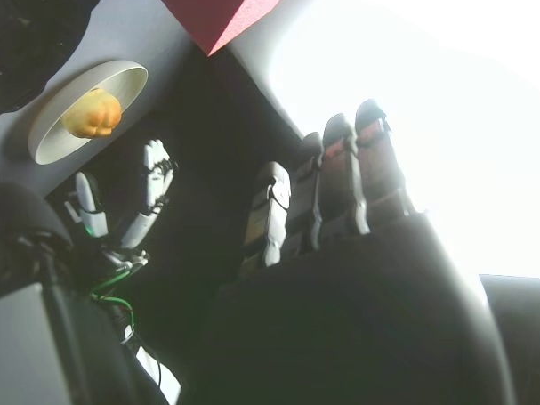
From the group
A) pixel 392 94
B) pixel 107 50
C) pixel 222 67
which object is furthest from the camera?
pixel 222 67

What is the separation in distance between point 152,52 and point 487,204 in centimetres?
66.3

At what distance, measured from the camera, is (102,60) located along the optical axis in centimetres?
38.7

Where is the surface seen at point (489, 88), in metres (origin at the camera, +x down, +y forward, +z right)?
(-0.180, 0.447, 0.347)

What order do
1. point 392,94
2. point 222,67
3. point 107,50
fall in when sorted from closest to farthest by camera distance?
1. point 107,50
2. point 392,94
3. point 222,67

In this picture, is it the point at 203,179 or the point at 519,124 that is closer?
the point at 519,124

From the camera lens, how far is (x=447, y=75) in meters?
0.471

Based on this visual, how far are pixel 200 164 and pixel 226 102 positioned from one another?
183mm

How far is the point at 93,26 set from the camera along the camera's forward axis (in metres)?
0.305

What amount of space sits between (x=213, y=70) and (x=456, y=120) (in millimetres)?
575

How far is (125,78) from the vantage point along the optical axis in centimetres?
46.8

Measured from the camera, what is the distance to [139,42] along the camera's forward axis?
418 millimetres

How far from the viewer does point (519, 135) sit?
0.457 meters

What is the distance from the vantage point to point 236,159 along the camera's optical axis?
851 mm

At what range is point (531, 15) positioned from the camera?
1.210ft

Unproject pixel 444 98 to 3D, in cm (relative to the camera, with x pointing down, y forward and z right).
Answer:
(-17.9, 49.4, 30.0)

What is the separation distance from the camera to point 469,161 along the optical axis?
529 millimetres

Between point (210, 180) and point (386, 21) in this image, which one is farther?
point (210, 180)

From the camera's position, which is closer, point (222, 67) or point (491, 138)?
point (491, 138)

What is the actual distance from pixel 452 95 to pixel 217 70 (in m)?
0.545

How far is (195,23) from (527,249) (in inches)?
27.84

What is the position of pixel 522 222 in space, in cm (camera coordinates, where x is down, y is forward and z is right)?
(3.9, 53.3, 49.0)

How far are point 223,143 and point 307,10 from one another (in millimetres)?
404
